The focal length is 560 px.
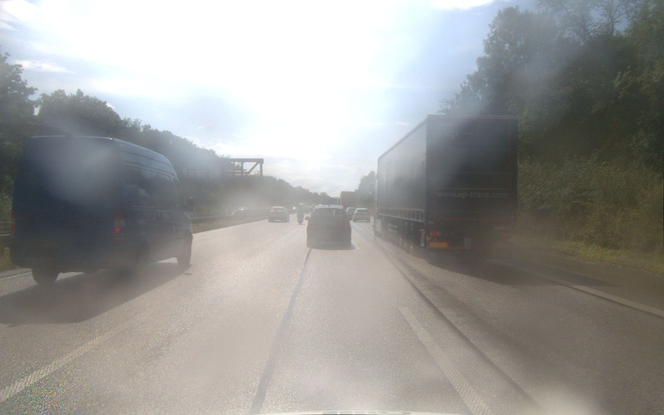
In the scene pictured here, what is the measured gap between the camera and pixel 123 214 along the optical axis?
31.5ft

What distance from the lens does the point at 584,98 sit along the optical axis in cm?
3273

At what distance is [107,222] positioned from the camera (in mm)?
8965

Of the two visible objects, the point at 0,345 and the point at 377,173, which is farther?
the point at 377,173

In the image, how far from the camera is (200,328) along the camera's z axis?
23.3 ft

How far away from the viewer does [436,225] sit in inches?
597

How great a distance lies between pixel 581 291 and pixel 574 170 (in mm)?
21109

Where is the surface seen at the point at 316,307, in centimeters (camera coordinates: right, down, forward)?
(-32, 150, 852)

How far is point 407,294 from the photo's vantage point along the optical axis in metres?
9.72

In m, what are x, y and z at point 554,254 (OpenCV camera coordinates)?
(7.27, 1.62, 18.69)

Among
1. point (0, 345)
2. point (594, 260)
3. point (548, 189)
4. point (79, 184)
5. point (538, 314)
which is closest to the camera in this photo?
point (0, 345)

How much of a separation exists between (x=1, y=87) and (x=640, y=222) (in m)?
59.8

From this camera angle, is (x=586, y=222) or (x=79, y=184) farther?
(x=586, y=222)

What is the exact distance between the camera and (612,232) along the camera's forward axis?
2219 cm

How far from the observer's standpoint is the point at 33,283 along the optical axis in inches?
372

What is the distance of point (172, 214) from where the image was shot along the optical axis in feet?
41.7

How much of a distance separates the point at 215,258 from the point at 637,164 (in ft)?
69.4

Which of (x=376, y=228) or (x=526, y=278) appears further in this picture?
(x=376, y=228)

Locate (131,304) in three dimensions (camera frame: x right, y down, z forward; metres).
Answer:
(-3.18, 1.48, 8.65)

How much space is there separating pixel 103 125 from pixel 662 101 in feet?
237

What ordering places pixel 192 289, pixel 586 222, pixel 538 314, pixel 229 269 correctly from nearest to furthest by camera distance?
pixel 538 314, pixel 192 289, pixel 229 269, pixel 586 222

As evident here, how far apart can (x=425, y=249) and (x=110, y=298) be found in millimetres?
8566

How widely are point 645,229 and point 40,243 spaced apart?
1991 centimetres
